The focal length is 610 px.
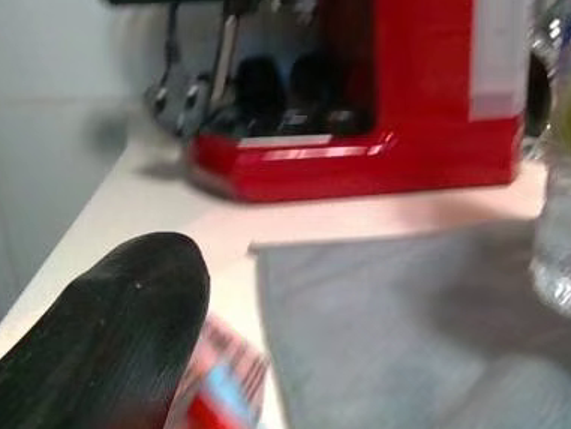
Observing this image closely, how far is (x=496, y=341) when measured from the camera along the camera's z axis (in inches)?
9.42

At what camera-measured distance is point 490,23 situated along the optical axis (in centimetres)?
41.6

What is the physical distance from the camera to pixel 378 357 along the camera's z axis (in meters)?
0.24

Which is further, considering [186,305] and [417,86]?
[417,86]

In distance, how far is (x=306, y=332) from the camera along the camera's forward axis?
0.872 ft

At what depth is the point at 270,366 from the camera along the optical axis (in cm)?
24.7

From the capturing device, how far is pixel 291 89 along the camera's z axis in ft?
1.83

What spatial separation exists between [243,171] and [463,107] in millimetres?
164

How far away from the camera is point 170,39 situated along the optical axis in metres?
0.47

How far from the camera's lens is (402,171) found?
438mm

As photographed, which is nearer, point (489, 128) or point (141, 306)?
point (141, 306)

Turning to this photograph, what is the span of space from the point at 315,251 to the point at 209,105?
0.17 meters

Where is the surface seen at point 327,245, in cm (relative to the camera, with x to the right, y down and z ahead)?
(2.4, 1.7, 34.9)

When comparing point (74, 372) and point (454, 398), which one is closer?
point (74, 372)

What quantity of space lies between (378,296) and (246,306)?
6.3 centimetres

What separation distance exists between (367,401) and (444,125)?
26.7 centimetres

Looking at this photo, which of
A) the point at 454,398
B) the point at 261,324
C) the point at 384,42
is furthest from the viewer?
the point at 384,42

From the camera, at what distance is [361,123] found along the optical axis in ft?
1.46

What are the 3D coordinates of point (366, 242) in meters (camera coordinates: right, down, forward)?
(0.046, 0.016, 0.345)

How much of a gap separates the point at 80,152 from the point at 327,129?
0.999 ft

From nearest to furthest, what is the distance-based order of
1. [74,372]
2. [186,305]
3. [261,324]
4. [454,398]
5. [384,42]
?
[74,372] → [186,305] → [454,398] → [261,324] → [384,42]

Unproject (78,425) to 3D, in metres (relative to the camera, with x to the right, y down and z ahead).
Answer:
(-0.020, 0.021, 0.064)

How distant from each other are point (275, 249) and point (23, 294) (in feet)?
0.43
